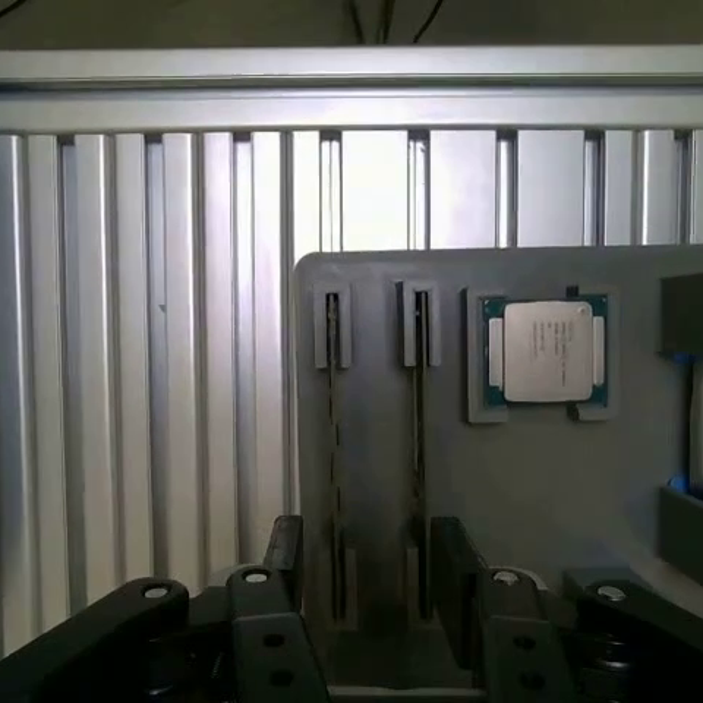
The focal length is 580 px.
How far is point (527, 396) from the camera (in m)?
0.242
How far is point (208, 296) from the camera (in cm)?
26.2
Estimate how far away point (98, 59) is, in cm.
25.4
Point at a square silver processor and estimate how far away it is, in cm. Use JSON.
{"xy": [548, 340], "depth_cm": 24.1}
